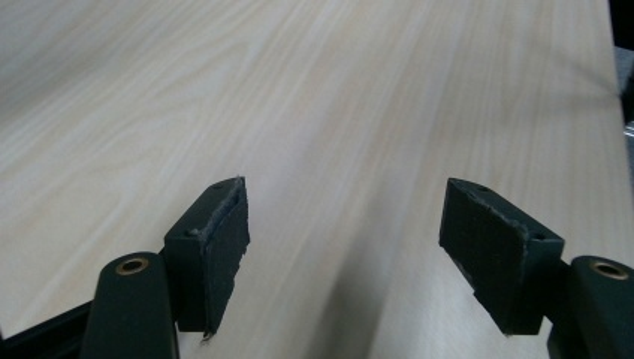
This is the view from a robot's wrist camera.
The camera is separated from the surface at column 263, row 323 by 0.124 meters.
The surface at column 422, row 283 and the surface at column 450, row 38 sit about 0.181 meters from each other.
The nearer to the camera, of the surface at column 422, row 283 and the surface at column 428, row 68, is the surface at column 422, row 283.
